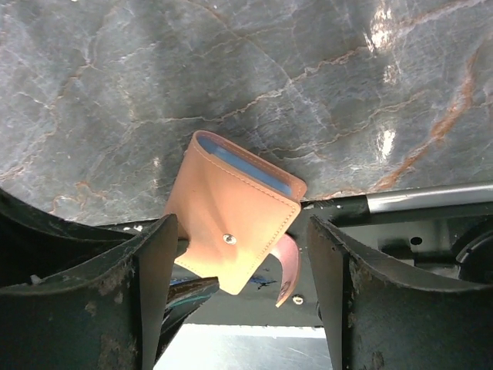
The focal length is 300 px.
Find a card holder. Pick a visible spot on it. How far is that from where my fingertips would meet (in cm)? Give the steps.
Where the fingertips would meet: pixel (240, 221), depth ≈ 14.9 cm
Card holder: pixel (235, 202), depth ≈ 17.5 cm
Ahead = object depth - fingertip depth = 17.5 - 14.9 = 2.6 cm
Right of the fingertips ≈ -0.4 cm
Down from the fingertips ≈ -0.8 cm
Distance = sqrt(ahead^2 + right^2 + down^2) = sqrt(2.6^2 + (-0.4)^2 + (-0.8)^2) = 2.7 cm
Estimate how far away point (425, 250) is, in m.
0.182
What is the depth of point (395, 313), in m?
0.065
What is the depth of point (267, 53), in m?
0.156
